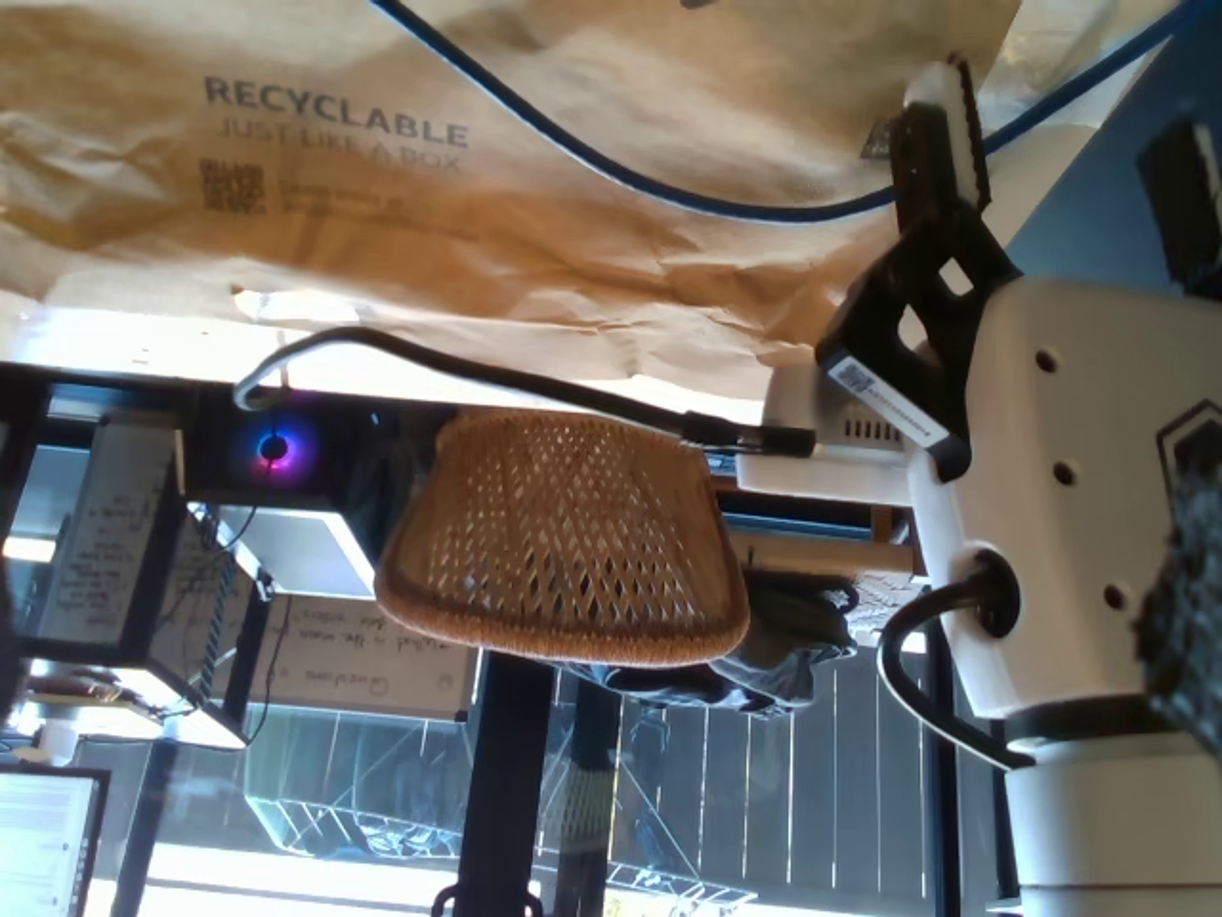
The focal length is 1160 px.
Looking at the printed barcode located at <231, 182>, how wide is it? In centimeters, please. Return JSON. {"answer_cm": 2.3}
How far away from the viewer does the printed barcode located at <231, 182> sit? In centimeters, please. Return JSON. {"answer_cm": 44.4}
